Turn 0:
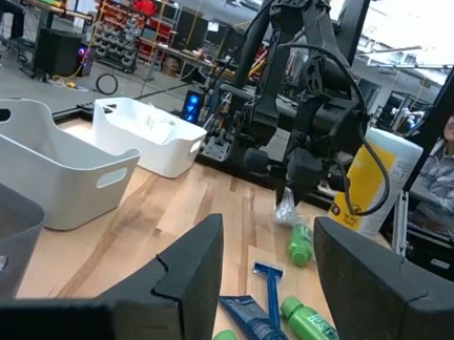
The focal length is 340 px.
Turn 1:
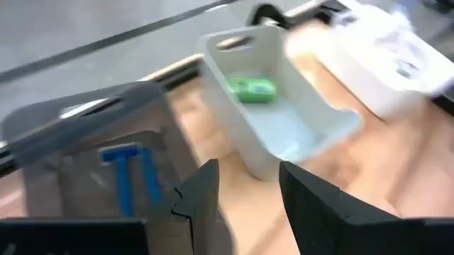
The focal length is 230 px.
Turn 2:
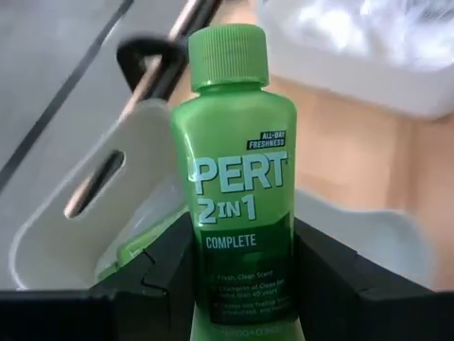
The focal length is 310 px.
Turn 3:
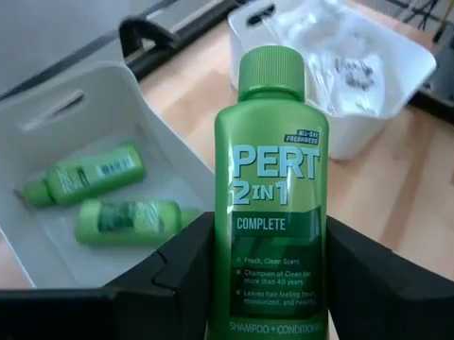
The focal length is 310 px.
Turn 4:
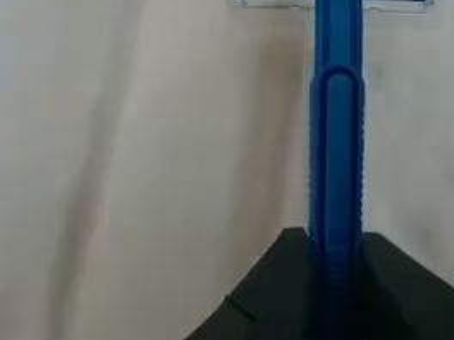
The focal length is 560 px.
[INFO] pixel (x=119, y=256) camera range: 145mm
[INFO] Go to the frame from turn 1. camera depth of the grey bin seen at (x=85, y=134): 261mm
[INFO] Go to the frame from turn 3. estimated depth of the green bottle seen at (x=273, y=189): 85mm
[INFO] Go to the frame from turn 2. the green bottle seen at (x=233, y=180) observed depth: 83mm
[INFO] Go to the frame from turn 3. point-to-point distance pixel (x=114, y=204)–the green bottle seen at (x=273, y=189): 216mm
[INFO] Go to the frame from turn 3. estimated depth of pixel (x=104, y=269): 264mm
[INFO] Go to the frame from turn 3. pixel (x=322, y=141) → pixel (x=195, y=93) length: 302mm
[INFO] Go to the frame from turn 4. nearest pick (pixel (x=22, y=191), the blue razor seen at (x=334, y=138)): The blue razor seen at (x=334, y=138)
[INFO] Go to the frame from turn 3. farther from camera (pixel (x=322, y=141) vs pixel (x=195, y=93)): Pixel (x=195, y=93)
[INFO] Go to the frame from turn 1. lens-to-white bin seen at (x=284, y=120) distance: 354mm
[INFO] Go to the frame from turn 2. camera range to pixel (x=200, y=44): 87mm
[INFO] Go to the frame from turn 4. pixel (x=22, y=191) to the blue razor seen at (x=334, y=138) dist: 90mm
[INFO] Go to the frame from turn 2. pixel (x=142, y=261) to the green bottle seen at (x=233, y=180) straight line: 31mm
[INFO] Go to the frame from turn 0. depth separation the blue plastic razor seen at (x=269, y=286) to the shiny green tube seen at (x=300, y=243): 92mm
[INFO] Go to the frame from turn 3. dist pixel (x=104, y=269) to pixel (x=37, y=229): 64mm
